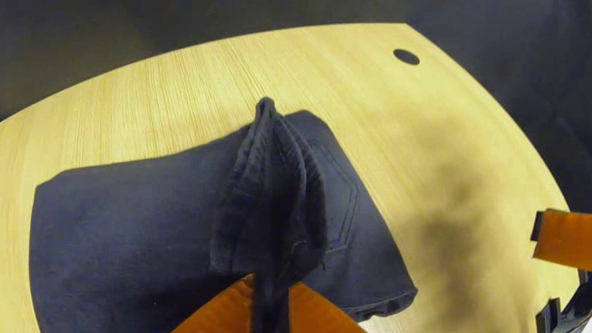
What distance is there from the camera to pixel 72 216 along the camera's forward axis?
0.208 m

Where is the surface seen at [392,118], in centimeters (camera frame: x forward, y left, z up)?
(34.3, -13.2, 7.5)

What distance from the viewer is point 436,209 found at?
279mm

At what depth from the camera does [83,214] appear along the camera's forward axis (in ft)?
0.696

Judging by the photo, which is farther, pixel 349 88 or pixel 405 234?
pixel 349 88

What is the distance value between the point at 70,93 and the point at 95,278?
1.193ft

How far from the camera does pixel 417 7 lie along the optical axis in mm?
425

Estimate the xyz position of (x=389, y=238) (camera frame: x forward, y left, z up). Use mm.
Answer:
(245, -94, -80)

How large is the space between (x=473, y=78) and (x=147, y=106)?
23.75 inches

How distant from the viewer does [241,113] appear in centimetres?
31.9

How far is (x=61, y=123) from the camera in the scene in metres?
0.298

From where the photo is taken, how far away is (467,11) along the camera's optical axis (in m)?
0.408

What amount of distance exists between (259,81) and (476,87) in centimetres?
42.4

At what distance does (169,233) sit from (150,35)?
338 millimetres

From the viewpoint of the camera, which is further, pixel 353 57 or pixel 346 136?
pixel 353 57

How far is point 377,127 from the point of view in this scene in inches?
13.06

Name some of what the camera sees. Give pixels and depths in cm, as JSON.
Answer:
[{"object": "jeans", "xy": [130, 256], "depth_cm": 19.9}, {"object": "cuffs", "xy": [270, 198], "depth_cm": 21.1}, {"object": "wooden table", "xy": [88, 114], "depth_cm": 31.2}]
